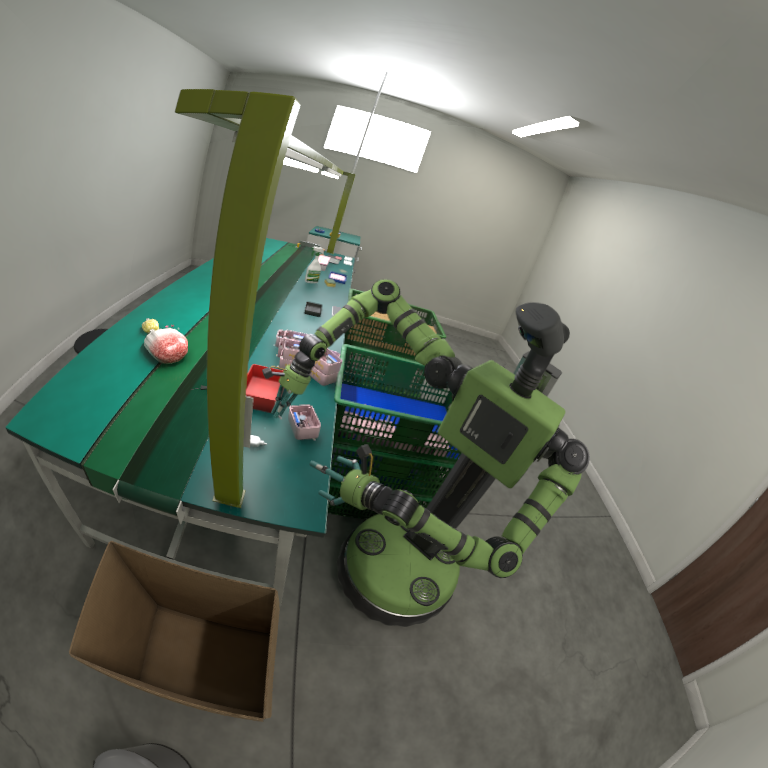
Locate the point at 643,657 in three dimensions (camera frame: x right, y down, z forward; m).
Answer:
(1.669, 1.759, 1.148)

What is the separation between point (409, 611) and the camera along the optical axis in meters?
1.151

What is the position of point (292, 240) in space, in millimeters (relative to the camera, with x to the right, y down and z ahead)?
(-1206, -1891, 4015)

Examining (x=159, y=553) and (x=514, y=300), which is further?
(x=514, y=300)

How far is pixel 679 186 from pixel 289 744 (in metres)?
4.441

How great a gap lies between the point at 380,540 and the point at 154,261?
12.265 ft

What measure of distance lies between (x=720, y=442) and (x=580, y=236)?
2.927 meters

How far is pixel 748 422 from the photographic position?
1238 mm

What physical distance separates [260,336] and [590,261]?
3.584 m

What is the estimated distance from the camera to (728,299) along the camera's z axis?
146.7cm

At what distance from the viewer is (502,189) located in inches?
146.80

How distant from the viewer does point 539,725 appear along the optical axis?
84.9 cm

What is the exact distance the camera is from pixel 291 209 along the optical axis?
12.406ft

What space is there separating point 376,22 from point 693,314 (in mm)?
3191

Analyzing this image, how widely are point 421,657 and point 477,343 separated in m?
4.043

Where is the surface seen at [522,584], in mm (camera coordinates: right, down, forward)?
(804, 1164, 1582)

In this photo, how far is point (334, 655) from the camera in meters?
1.060

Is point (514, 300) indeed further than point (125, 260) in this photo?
Yes

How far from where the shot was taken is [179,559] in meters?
1.172

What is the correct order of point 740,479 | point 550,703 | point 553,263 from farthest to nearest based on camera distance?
point 553,263
point 740,479
point 550,703

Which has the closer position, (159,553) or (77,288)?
(159,553)

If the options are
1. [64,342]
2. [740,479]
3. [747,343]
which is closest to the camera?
[740,479]

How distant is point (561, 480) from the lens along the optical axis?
27.73 inches
